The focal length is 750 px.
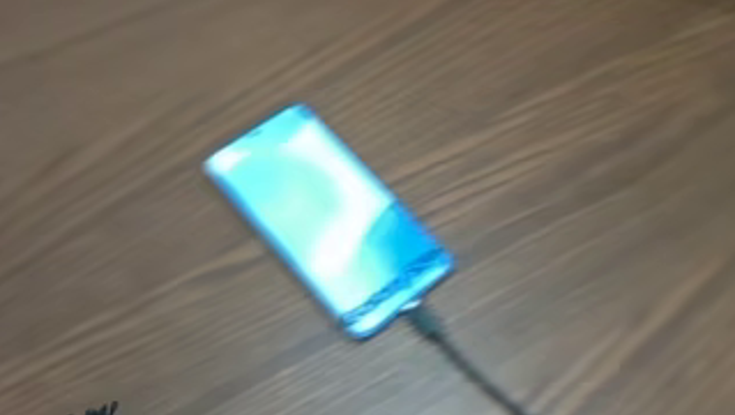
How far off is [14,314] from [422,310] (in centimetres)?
22.9

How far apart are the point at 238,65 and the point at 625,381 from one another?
1.088 ft

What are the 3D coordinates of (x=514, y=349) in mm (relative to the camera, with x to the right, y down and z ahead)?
(86, 82, 425)

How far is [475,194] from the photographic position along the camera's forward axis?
479 millimetres

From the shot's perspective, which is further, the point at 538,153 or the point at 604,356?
the point at 538,153

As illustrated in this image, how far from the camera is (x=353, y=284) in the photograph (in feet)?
1.447

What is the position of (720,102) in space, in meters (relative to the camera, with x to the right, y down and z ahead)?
(0.254, -0.076, 0.510)

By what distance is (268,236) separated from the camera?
1.515 feet

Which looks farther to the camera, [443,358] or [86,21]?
[86,21]

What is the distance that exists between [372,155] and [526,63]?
5.38 inches

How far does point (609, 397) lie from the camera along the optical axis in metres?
0.409

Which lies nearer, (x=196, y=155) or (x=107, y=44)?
(x=196, y=155)

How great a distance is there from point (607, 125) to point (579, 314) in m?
0.145

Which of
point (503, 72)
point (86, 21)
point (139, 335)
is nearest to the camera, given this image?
point (139, 335)

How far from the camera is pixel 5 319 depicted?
449 mm

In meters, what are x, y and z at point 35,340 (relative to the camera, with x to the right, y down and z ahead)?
(-0.180, 0.073, 0.441)

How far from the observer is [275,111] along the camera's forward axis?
51.7 cm

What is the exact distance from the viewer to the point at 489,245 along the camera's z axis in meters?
0.460

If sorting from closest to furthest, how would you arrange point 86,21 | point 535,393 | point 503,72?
point 535,393 → point 503,72 → point 86,21

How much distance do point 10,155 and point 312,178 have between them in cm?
19.2

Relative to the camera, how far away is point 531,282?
446 millimetres

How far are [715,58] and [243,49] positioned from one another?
13.63 inches

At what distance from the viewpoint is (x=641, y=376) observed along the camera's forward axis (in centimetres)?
41.4
